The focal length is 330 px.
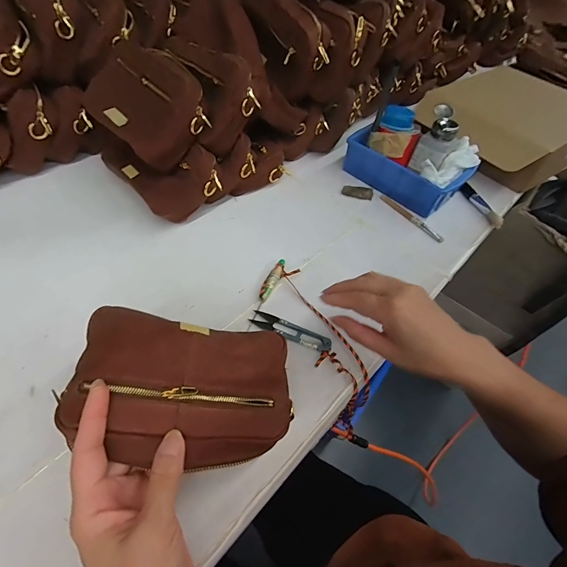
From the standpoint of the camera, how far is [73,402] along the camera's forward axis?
251 mm

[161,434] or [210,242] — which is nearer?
[161,434]

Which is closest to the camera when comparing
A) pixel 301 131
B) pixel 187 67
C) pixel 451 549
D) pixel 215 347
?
pixel 215 347

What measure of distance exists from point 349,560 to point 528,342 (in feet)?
2.595

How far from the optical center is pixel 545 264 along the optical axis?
731 mm

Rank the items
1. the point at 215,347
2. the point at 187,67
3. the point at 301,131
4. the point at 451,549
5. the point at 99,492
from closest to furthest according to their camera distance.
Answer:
the point at 99,492 < the point at 215,347 < the point at 451,549 < the point at 187,67 < the point at 301,131

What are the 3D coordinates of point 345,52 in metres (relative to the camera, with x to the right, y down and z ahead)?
(0.099, -0.371, 0.532)

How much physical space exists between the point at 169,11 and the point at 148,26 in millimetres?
44

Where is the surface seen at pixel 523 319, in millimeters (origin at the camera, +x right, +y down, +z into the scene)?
(618, 92, 854)

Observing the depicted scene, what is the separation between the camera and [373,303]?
0.289 m

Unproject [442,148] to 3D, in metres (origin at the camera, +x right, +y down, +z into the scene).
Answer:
(0.259, -0.219, 0.538)

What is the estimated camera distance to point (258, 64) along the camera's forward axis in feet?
1.634

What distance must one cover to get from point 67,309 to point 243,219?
0.893 feet

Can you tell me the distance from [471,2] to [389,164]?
565mm

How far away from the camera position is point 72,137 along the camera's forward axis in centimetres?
53.0

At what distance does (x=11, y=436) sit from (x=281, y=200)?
0.452m

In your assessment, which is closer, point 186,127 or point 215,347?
point 215,347

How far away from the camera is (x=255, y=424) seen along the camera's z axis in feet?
0.902

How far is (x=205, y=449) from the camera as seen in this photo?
25.7cm

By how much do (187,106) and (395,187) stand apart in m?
0.355

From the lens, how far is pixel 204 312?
40.7cm

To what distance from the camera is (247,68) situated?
0.447 metres

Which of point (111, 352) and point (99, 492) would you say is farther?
point (111, 352)
